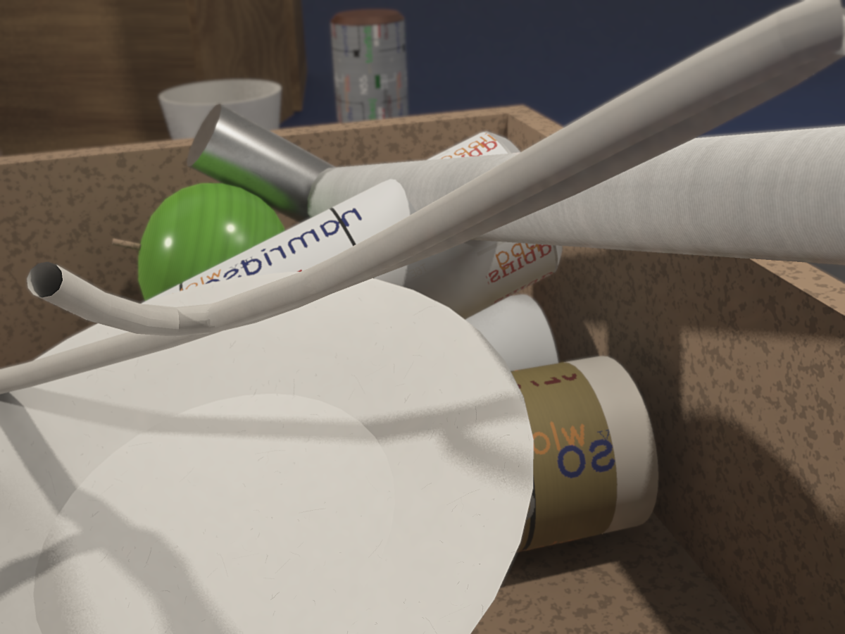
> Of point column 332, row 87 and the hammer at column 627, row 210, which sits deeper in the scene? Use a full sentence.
Of point column 332, row 87 and the hammer at column 627, row 210, the more distant from the viewpoint is point column 332, row 87.
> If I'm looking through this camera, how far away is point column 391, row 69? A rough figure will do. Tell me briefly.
The camera depth at point column 391, row 69 is 0.67 meters.
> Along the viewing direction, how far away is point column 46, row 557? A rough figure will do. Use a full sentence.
The camera is separated from point column 46, row 557 by 0.24 meters.
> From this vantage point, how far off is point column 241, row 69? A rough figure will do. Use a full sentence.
As far as I can tell, point column 241, row 69 is 0.85 meters from the camera.
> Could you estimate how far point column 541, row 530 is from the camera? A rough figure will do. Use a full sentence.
The camera sees point column 541, row 530 at a depth of 0.31 meters.
